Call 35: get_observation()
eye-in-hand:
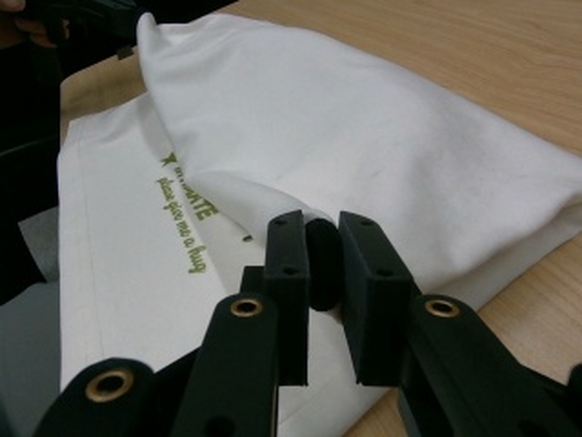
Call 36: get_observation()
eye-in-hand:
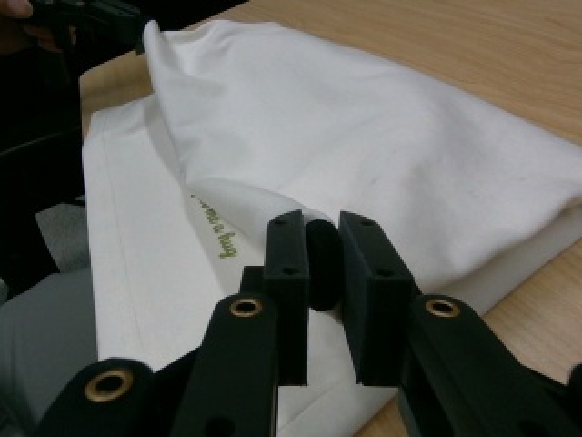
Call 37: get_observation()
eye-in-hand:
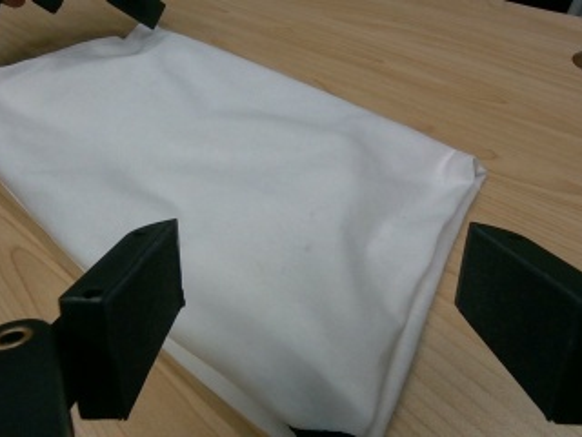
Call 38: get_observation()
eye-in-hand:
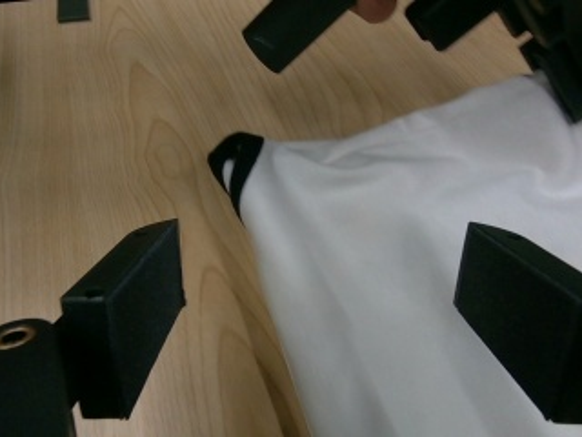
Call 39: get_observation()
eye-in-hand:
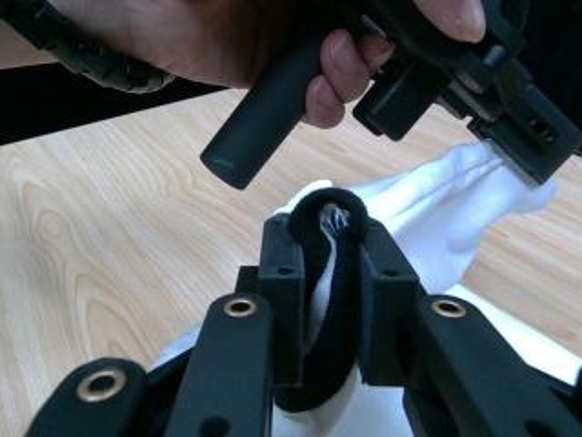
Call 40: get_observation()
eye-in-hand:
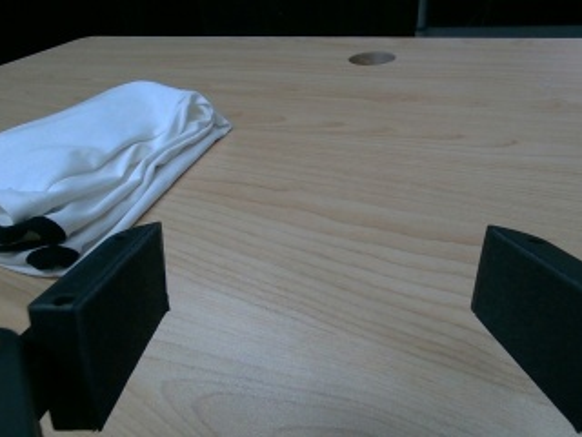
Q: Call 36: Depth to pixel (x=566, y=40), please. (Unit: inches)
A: 10.3 in
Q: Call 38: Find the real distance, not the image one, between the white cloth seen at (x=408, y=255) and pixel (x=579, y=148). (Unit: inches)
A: 3.6 in
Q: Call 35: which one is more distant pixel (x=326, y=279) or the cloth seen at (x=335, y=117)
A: The cloth seen at (x=335, y=117)
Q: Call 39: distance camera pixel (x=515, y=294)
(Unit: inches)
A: 10.6 in
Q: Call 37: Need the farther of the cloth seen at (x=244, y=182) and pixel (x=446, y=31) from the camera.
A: Pixel (x=446, y=31)
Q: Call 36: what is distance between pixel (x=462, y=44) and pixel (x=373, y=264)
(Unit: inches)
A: 11.1 in
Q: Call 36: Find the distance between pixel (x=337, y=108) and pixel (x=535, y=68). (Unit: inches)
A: 5.4 in
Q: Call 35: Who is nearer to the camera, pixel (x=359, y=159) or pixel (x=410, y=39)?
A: Pixel (x=359, y=159)
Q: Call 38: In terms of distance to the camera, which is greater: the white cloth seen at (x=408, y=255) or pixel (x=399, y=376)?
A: The white cloth seen at (x=408, y=255)
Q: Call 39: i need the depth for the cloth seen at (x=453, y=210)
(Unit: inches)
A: 6.7 in
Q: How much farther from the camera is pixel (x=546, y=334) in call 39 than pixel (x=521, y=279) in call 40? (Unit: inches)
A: 6.3 in
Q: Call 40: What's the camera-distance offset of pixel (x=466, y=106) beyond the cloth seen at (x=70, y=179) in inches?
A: 3.5 in
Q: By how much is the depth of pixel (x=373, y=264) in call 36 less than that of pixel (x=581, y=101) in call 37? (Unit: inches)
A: 8.0 in
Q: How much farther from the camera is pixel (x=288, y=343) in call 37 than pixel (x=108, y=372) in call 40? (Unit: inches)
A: 3.4 in
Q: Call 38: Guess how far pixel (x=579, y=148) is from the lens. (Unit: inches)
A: 6.8 in
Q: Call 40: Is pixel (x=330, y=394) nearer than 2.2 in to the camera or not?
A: No
